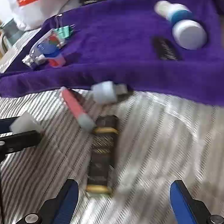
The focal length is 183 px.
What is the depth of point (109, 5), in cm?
28.4
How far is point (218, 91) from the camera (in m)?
0.145
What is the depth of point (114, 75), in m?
0.178
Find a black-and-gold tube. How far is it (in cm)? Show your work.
Position in the image: (102, 155)
Opposite edges: (90, 154), (115, 157)
Size in the image = √((115 − 90)² + (157 − 154)²) = 25 px
True size ≈ 2.2 cm
Distance = focal length × true size ÷ size in the image = 183 × 2.2 ÷ 25 = 16.1 cm
